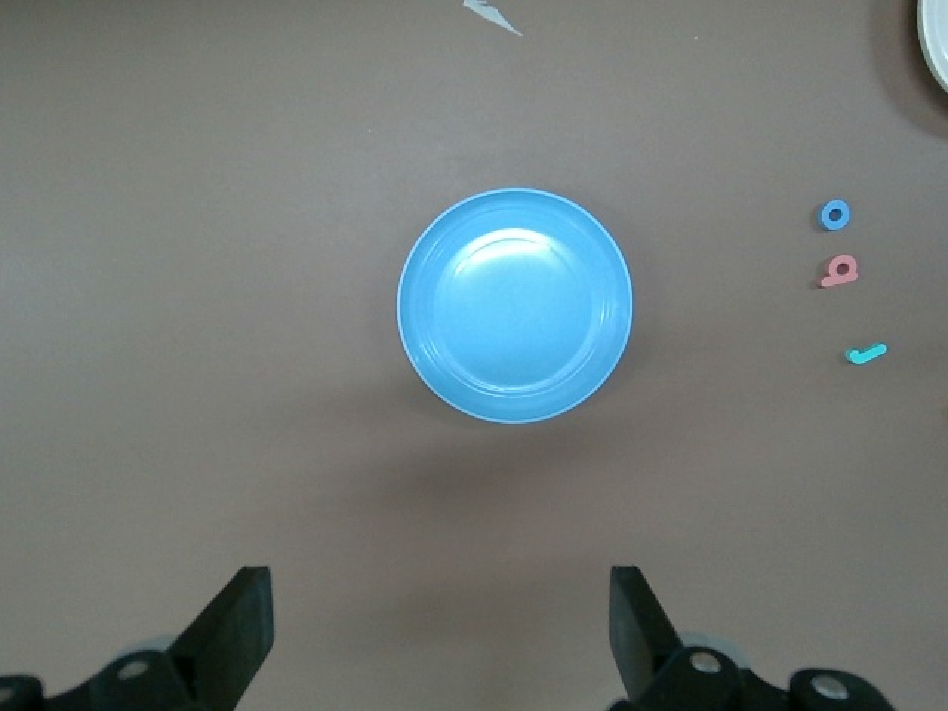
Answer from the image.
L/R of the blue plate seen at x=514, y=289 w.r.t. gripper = right
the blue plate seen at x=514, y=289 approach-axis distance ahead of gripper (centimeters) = 34.1
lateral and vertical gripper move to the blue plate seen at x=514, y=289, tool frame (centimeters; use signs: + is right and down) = 4.1, -9.5
